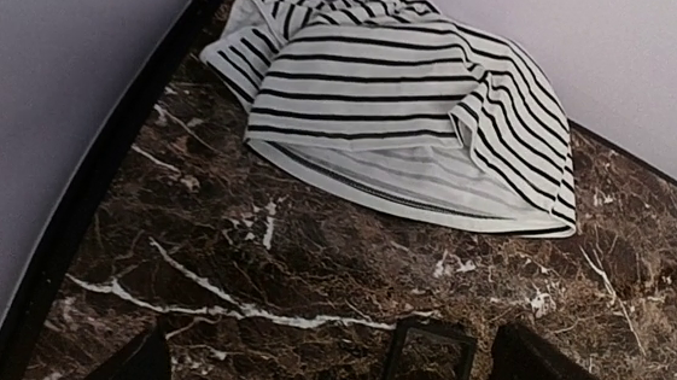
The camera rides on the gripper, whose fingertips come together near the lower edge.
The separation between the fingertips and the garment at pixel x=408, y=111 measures 296 mm.
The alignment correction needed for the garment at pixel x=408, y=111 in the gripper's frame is 80 mm right and 39 mm down.
